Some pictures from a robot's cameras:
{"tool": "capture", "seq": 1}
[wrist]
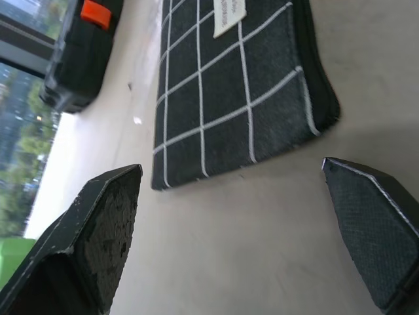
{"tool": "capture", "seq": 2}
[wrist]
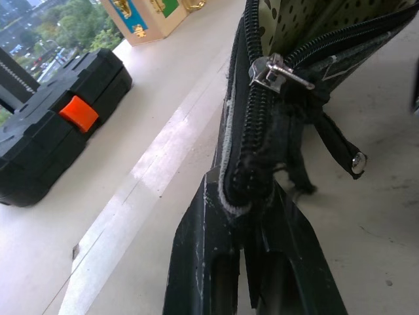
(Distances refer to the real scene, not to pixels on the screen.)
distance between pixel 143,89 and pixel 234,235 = 0.31 meters
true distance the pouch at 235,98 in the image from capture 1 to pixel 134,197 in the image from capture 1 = 0.07 meters
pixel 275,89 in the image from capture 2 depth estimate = 0.07 meters
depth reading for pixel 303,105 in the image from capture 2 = 0.07 meters
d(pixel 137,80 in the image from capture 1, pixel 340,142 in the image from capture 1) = 0.23 meters
